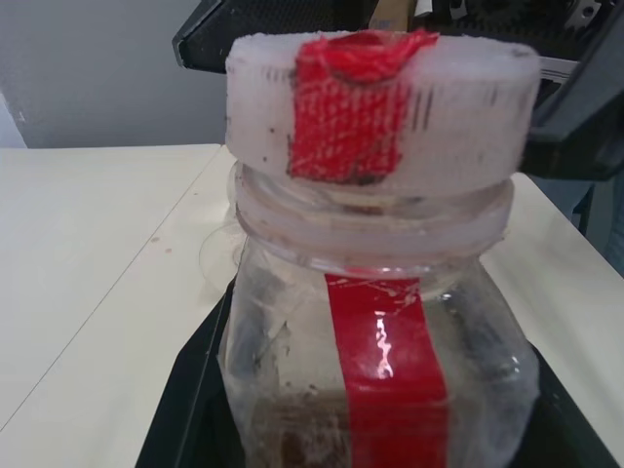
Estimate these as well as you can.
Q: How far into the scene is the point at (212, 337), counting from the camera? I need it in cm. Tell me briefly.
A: 7 centimetres, roughly.
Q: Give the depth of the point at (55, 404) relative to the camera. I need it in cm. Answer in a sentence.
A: It's 22 centimetres away.
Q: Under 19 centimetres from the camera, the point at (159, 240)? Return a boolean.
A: False
